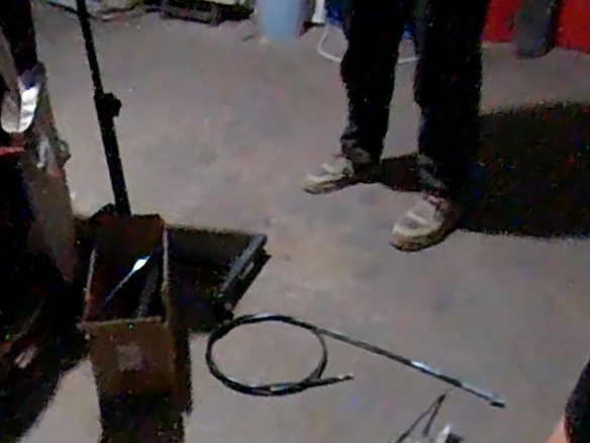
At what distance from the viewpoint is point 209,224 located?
1.750 m

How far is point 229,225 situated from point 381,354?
62.8cm

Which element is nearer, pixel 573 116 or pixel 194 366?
pixel 194 366

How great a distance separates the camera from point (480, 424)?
3.891ft

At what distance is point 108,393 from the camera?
1.151m

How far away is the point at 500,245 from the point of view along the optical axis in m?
1.666

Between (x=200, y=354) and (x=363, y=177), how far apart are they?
89.8 centimetres

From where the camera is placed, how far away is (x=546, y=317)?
141.5 centimetres

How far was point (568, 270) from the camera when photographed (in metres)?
1.527

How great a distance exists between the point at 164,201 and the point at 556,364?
1126 millimetres

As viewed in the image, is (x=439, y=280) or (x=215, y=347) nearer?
(x=215, y=347)

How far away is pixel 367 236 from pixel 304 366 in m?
0.569

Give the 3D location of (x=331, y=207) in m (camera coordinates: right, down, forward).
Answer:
(0.113, -0.042, 1.878)

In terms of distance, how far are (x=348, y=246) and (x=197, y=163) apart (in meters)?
0.717

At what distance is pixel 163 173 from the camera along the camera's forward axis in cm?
203.3

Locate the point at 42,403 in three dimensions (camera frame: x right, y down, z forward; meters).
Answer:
(-0.493, 0.354, 1.199)

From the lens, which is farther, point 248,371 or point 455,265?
point 455,265

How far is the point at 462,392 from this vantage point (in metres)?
1.258

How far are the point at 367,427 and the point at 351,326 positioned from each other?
0.269 m

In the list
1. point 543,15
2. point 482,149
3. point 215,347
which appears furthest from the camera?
point 482,149

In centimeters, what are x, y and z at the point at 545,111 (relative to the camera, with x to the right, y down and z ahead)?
(68.3, -29.9, 167.5)

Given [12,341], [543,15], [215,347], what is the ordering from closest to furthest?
1. [12,341]
2. [215,347]
3. [543,15]

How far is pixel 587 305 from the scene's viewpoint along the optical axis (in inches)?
56.15
